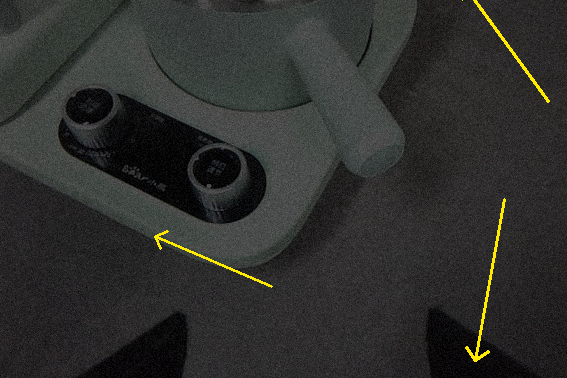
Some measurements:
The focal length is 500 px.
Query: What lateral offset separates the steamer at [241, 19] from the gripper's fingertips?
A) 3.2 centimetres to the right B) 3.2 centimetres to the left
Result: B
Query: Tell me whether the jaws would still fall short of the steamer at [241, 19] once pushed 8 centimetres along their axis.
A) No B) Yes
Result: B
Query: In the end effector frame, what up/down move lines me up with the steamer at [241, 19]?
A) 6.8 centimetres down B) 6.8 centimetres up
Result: B
